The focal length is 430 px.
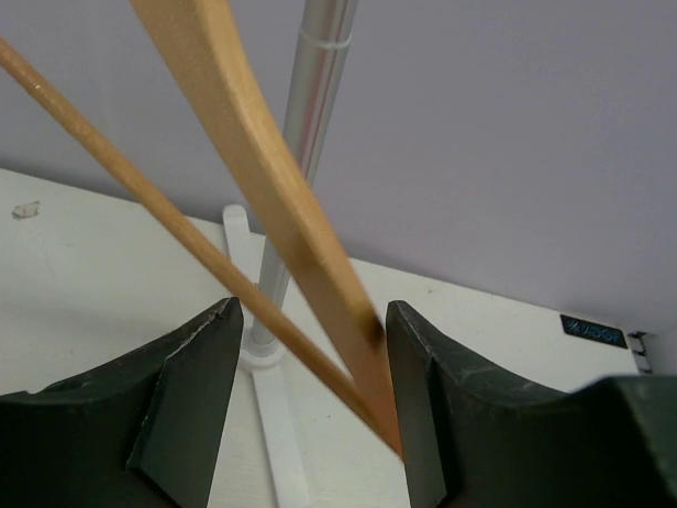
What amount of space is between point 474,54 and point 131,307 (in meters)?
0.42

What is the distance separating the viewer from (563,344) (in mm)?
603

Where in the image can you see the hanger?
(261,169)

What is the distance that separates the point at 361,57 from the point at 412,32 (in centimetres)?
4.8

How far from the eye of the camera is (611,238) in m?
0.52

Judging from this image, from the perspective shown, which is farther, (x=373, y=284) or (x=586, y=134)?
(x=373, y=284)

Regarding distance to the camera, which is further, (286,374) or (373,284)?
(373,284)

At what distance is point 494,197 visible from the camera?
48.7 centimetres

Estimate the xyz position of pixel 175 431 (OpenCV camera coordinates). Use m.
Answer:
(-0.034, 0.037, 0.089)

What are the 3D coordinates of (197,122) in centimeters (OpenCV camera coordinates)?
(-14.9, -13.8, 45.1)

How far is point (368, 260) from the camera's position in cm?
59.7

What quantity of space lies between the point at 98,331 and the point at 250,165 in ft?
1.32

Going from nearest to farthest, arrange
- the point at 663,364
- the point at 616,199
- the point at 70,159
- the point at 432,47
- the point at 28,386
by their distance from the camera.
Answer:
the point at 432,47
the point at 28,386
the point at 616,199
the point at 70,159
the point at 663,364

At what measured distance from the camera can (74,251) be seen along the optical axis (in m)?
0.48

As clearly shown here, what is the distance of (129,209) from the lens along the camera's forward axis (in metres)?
0.53

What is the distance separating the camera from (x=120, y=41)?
38.6cm

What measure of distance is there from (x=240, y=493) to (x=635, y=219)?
1.675ft

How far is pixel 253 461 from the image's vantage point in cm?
40.9
